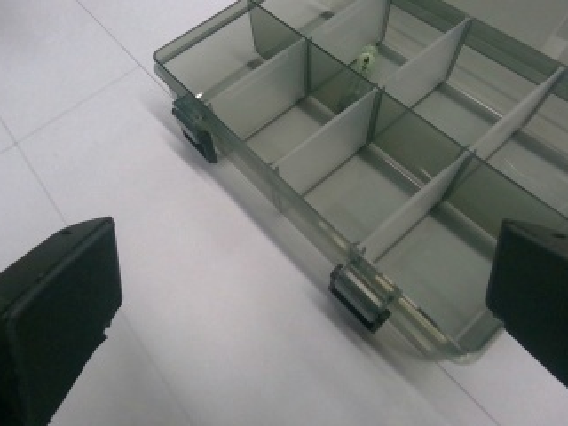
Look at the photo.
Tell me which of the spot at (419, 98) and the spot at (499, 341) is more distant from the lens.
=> the spot at (419, 98)
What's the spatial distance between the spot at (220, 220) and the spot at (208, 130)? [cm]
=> ~4.6 cm
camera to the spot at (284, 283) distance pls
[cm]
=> ~18.0 cm
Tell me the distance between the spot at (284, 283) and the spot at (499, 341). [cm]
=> ~9.3 cm
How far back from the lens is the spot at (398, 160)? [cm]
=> ~19.9 cm
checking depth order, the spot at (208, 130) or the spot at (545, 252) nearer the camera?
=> the spot at (545, 252)
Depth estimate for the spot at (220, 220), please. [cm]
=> ~19.7 cm
